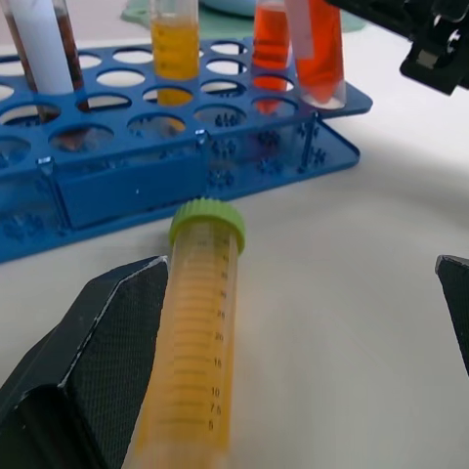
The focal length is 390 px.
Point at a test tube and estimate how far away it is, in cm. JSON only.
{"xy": [314, 20], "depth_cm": 19.9}
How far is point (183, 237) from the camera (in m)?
0.17
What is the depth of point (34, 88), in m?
0.20
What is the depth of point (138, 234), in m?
0.20
